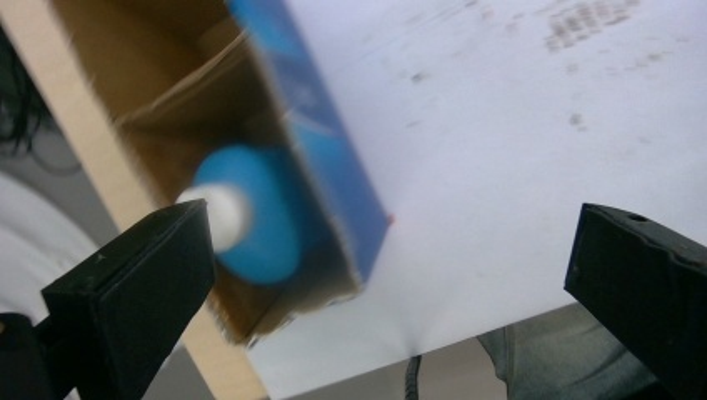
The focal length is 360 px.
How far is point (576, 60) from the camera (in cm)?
30.7
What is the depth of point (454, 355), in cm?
106.2
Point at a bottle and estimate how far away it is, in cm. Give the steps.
Position in the image: (265, 220)
Edges: (214, 151), (296, 267)
Size in the image = sqrt((296 - 214)^2 + (267 - 151)^2) = 142 px
Actual size: about 8.2 cm
Depth = focal length * actual size / size in the image = 360 * 8.2 / 142 = 20.8 cm
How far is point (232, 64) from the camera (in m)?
0.20
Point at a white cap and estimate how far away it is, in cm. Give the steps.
Position in the image: (229, 212)
Edges: (200, 185), (240, 238)
Size in the image = sqrt((240 - 200)^2 + (238 - 185)^2) = 66 px
Actual size: about 3.3 cm
Depth = focal length * actual size / size in the image = 360 * 3.3 / 66 = 18.0 cm
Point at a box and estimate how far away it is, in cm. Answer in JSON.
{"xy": [204, 85], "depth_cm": 21.1}
